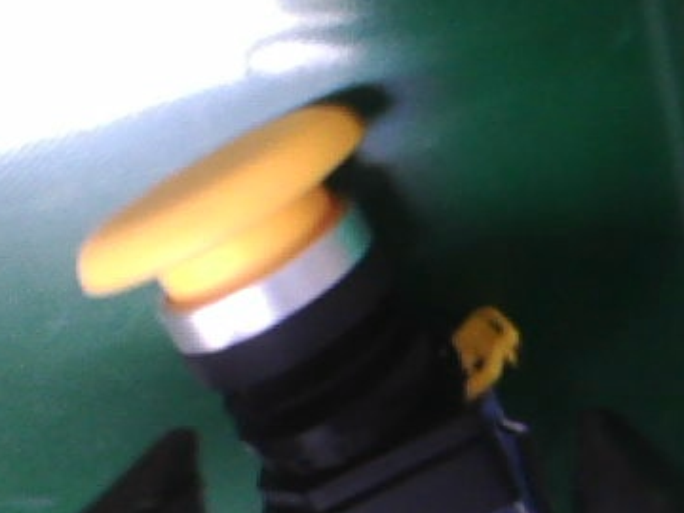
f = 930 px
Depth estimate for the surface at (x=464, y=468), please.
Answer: 12.0cm
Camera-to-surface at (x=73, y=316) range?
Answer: 14.3cm
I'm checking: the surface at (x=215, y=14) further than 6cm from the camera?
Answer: yes
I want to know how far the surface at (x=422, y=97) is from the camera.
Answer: 13.1cm
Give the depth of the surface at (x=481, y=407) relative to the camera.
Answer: 13.2cm
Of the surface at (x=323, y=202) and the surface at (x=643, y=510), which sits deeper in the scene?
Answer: the surface at (x=323, y=202)
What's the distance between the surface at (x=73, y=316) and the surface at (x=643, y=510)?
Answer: 8.8cm
